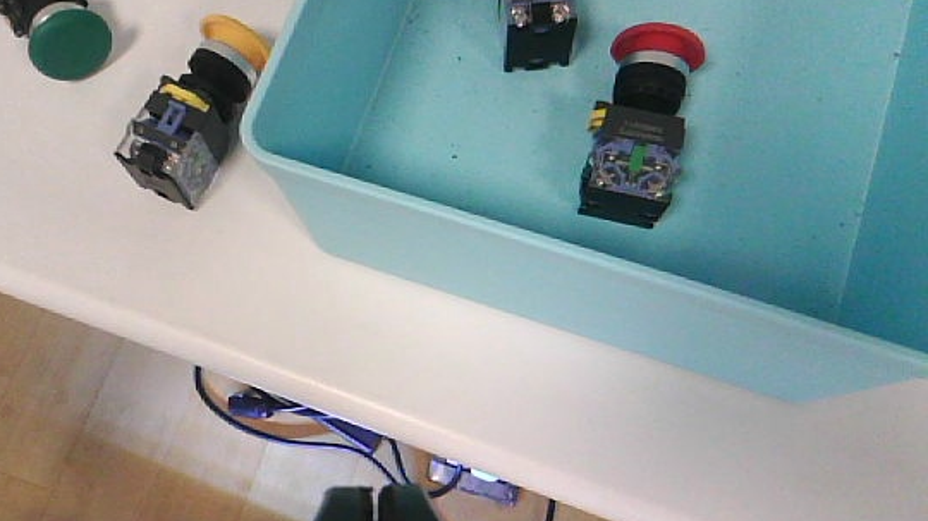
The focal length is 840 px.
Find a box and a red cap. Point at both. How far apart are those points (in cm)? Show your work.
Box: pixel (430, 164), depth ≈ 38.1 cm
Red cap: pixel (674, 40), depth ≈ 34.9 cm
Offset across the image ≈ 10.7 cm
Depth offset = 38.1 - 34.9 = 3.2 cm
Straight-line distance = sqrt(offset across the image^2 + depth offset^2) = sqrt(10.7^2 + 3.2^2) = 11.2 cm
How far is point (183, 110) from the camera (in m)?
0.36
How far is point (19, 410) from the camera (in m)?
1.14
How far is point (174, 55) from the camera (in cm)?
41.0
